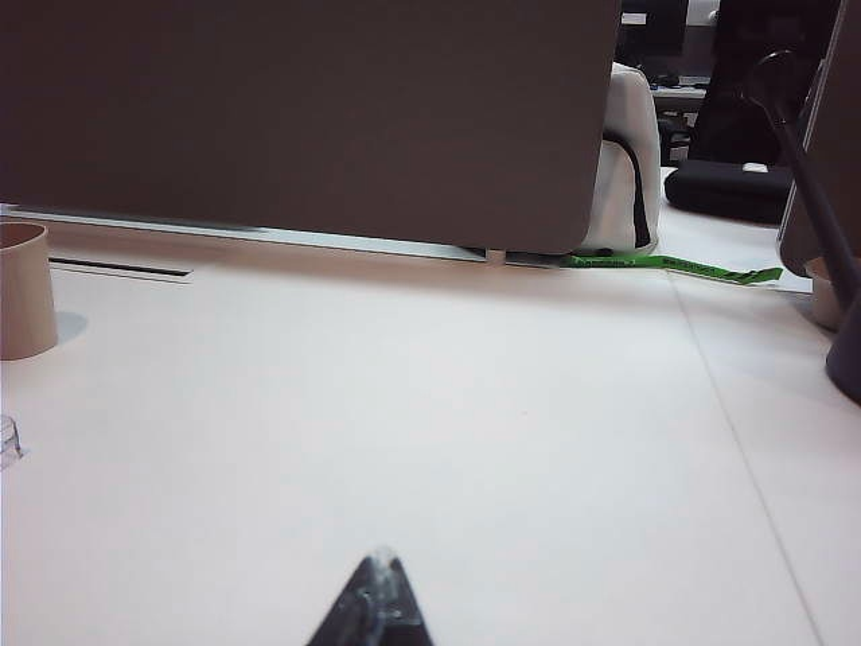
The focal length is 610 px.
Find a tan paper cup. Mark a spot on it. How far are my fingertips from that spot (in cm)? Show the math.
Where the fingertips would meet: at (380, 559), depth ≈ 9.6 cm
Tan paper cup: at (28, 322), depth ≈ 48.3 cm
Forward = object depth − fingertip depth = 48.3 − 9.6 = 38.7 cm
Right of the fingertips ≈ -31.3 cm
Down from the fingertips ≈ -3.6 cm
Total distance = √(forward² + right² + down²) = √(38.7² + (-31.3)² + (-3.6)²) = 49.9 cm
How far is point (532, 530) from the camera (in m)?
0.335
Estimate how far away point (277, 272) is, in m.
0.679
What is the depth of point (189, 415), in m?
0.422
